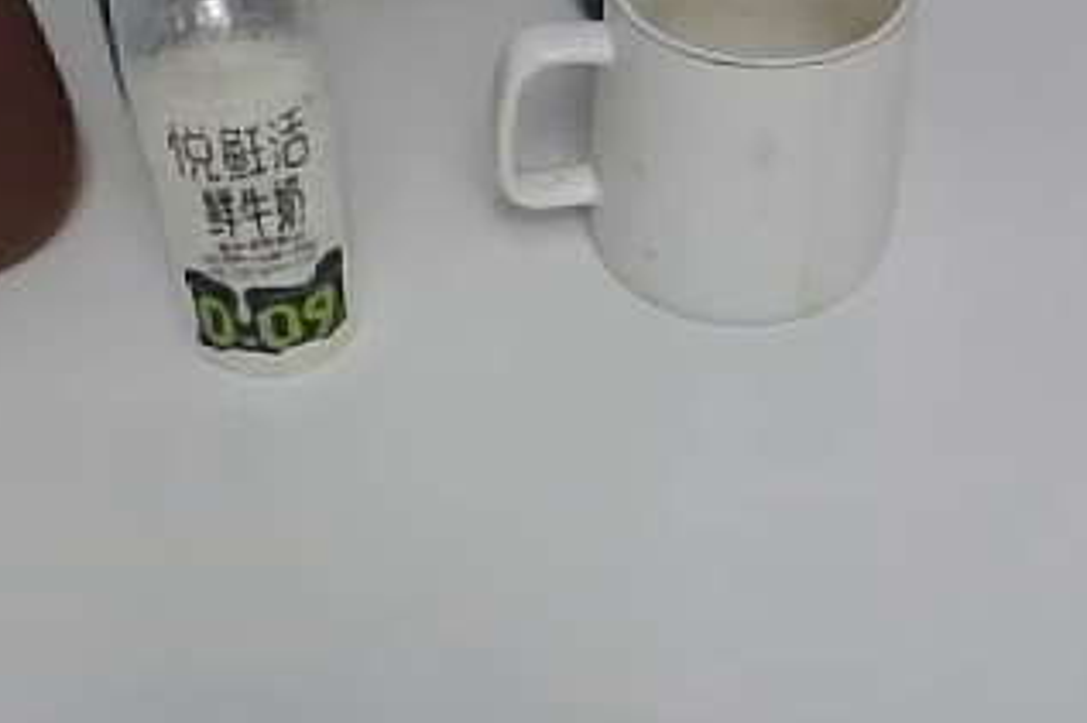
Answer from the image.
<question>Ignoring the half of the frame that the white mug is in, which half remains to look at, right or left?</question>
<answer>left</answer>
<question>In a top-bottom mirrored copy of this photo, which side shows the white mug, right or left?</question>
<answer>right</answer>
